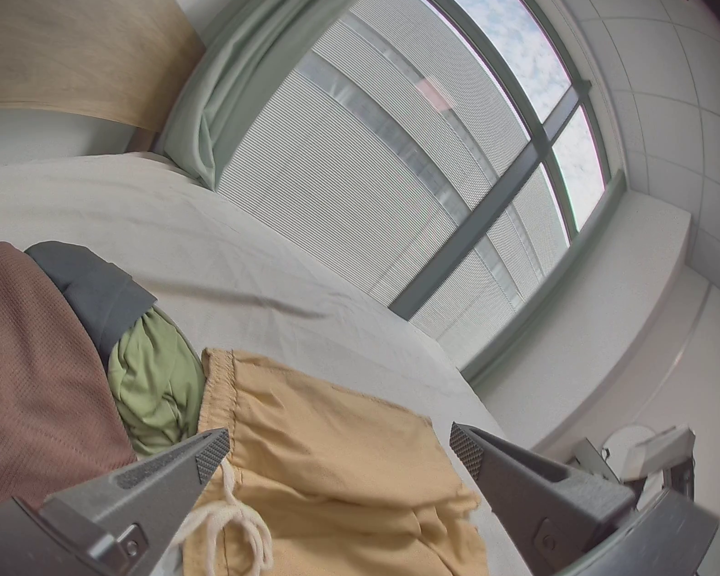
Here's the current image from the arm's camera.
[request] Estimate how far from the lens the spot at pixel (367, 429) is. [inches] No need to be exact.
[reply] The distance from the camera to the spot at pixel (367, 429) is 11 inches.
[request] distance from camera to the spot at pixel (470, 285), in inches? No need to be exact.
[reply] The spot at pixel (470, 285) has a depth from the camera of 63 inches.
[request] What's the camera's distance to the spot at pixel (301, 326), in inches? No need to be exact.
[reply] As far as I can tell, the spot at pixel (301, 326) is 18 inches from the camera.
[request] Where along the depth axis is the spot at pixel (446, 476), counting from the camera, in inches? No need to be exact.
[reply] From the viewpoint of this photo, the spot at pixel (446, 476) is 12 inches away.
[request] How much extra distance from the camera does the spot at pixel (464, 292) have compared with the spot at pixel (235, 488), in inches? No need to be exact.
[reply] The distance from the camera to the spot at pixel (464, 292) exceeds that to the spot at pixel (235, 488) by 59 inches.
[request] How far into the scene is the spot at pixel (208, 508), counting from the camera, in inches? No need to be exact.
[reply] The depth of the spot at pixel (208, 508) is 4 inches.
